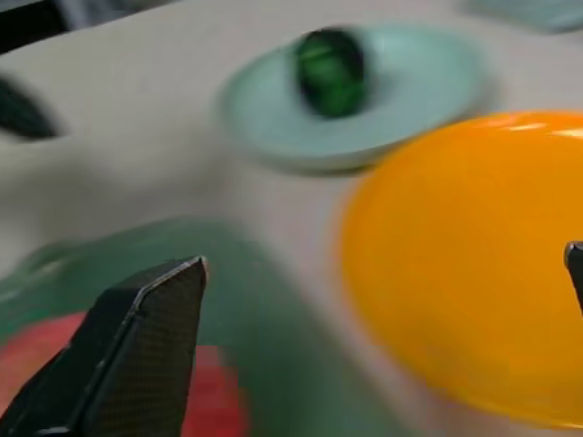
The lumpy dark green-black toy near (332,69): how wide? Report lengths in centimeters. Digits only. 4.9
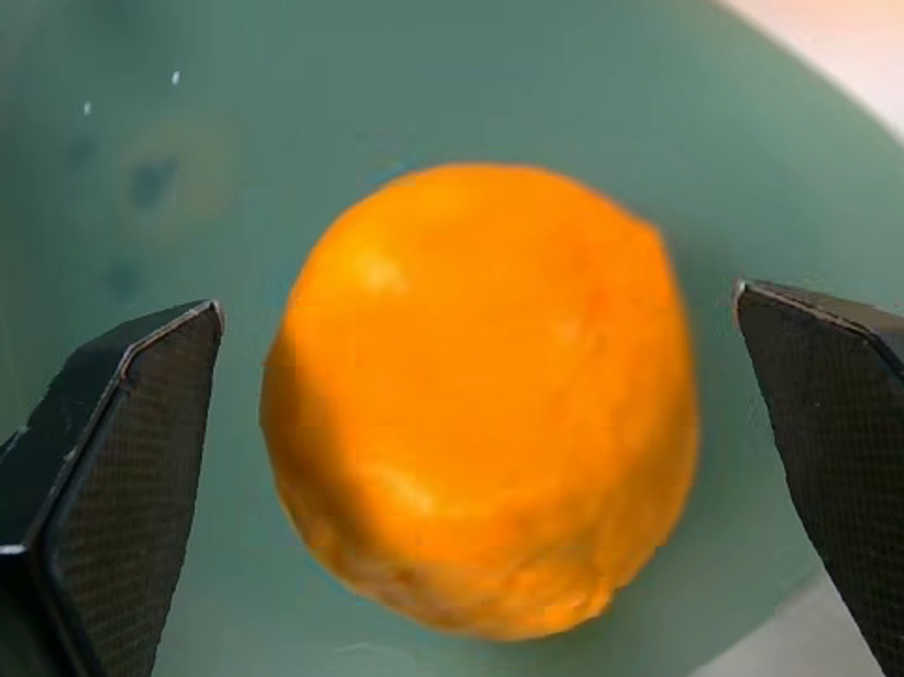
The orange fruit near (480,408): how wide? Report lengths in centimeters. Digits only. 5.5
